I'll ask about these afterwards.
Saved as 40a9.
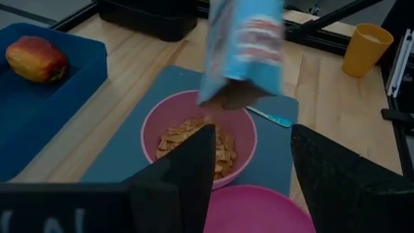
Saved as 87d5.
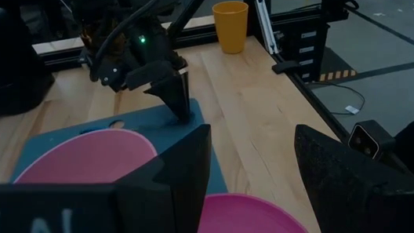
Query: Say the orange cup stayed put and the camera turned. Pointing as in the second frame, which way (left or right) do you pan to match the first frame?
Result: left
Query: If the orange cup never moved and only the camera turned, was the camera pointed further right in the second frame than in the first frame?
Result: yes
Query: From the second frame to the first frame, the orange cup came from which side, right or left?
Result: left
